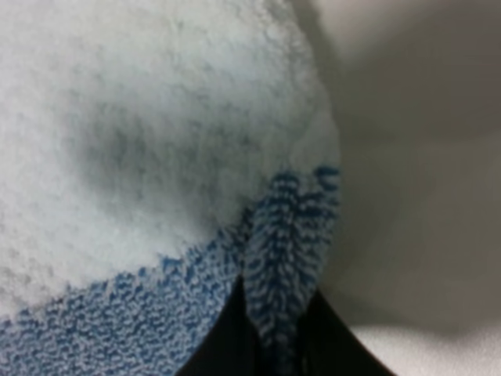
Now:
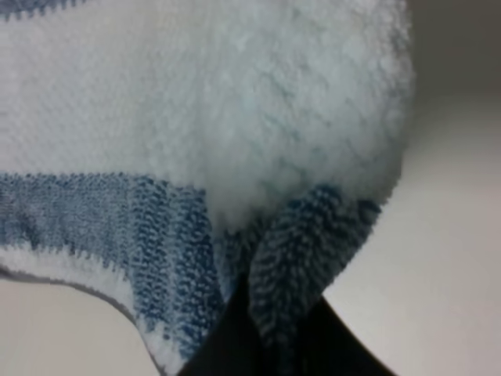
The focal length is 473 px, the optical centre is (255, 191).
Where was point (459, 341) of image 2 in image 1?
out of view
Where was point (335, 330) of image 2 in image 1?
on the gripper
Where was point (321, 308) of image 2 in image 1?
on the gripper
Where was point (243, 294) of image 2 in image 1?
on the gripper
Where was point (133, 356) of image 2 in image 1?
out of view
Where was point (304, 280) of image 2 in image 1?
on the gripper
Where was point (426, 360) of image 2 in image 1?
out of view
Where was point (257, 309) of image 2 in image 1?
on the gripper
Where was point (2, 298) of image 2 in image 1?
out of view
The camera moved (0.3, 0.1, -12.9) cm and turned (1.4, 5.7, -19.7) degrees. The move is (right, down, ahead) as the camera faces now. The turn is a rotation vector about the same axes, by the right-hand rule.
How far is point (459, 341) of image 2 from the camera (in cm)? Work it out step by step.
Match in image 1: out of view, so can't triangulate
Depth by eye ≈ 22.3 cm
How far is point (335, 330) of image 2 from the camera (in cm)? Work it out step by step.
Match in image 1: it moves with the camera, so can't triangulate
Depth by eye ≈ 9.1 cm
